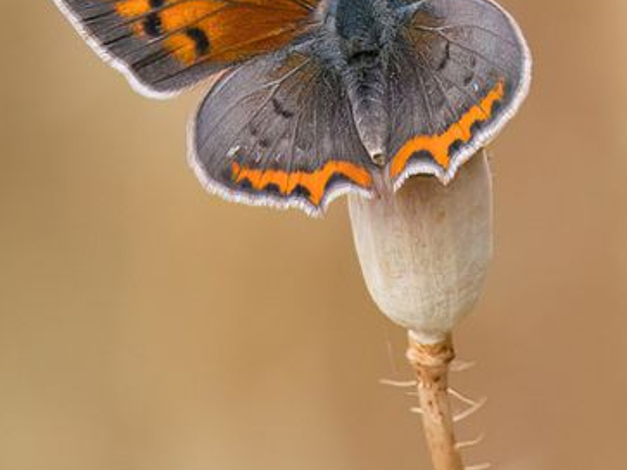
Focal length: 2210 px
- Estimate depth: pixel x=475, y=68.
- 0.121 m
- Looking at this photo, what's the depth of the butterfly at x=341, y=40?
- 0.126 m
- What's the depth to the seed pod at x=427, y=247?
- 0.120 m
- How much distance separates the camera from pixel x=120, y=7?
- 0.124 m
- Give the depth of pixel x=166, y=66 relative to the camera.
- 0.126 m
